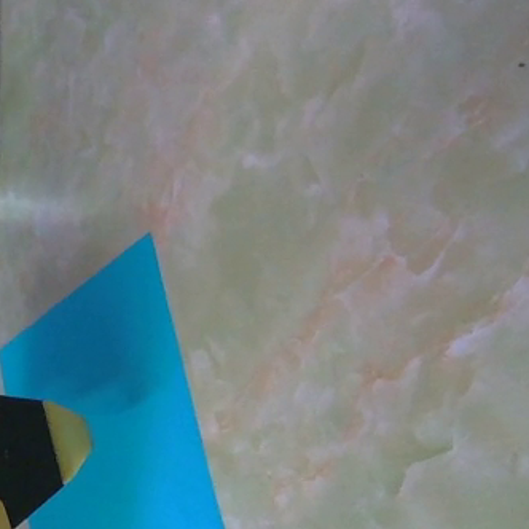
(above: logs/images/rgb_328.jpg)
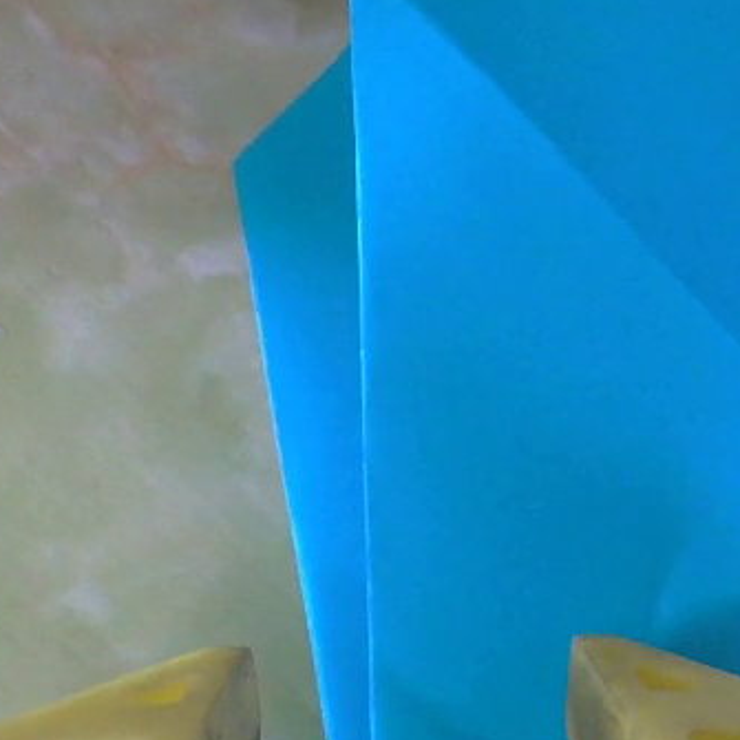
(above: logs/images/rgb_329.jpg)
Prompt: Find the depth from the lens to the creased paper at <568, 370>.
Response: 10.3 cm

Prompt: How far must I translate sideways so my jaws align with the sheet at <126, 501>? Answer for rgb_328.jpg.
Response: left: 9.2 cm

